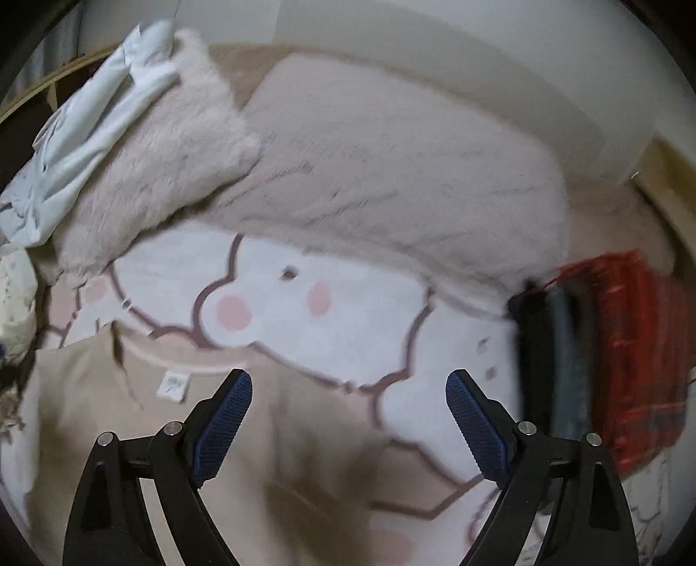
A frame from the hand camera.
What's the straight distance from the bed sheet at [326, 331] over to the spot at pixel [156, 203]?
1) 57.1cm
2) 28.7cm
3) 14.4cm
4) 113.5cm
2)
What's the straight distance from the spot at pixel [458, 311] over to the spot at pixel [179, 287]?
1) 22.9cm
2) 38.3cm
2)
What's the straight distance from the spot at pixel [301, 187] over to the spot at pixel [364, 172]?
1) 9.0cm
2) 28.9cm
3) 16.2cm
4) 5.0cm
1)
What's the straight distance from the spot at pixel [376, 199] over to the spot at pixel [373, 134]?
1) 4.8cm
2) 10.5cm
2)
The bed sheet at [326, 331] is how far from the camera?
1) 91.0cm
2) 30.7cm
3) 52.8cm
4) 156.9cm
2)
